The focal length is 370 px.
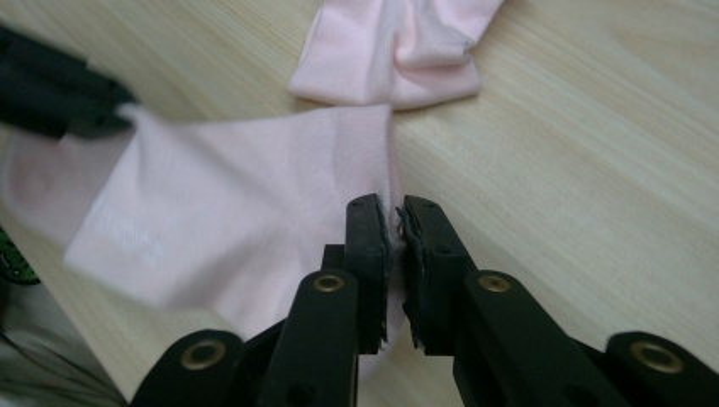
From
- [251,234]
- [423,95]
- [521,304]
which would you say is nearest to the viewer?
[521,304]

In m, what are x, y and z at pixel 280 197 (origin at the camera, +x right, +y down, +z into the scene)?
(-0.021, -0.001, 0.100)

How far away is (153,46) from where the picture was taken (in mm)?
185

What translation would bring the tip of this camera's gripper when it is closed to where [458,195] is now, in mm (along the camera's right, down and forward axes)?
(30, -9, 31)

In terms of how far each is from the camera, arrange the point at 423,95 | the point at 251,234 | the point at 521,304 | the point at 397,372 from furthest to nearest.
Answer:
the point at 423,95 → the point at 397,372 → the point at 251,234 → the point at 521,304

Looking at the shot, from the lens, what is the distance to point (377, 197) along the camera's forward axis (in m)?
0.10

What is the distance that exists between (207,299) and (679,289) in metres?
0.15

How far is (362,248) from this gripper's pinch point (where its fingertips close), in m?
0.04

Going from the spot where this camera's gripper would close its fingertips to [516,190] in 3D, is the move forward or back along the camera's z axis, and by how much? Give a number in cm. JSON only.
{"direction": "forward", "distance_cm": 2.9}

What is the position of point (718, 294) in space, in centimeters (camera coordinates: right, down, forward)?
(12.1, 3.1, 12.4)

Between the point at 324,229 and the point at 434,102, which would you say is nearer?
the point at 324,229

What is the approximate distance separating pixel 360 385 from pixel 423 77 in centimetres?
11.9

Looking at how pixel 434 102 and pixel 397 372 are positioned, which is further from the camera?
pixel 434 102

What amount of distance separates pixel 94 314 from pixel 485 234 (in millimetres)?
158

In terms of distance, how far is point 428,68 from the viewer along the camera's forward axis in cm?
14.7

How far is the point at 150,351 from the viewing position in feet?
0.46

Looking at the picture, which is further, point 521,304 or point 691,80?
point 691,80

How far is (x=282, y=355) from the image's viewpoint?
52 millimetres

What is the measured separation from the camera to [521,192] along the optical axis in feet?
0.46

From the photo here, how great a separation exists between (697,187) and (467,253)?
12.0 cm

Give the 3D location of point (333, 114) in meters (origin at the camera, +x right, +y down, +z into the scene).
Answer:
(-0.007, -0.025, 0.106)

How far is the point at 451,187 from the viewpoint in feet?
0.48

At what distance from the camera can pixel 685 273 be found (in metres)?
0.13

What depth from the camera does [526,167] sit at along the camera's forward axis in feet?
0.47

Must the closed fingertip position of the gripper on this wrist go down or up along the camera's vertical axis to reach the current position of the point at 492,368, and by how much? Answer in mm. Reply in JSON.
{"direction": "down", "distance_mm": 19}

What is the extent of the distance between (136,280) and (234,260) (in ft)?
0.09

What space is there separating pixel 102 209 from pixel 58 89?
4.6 cm
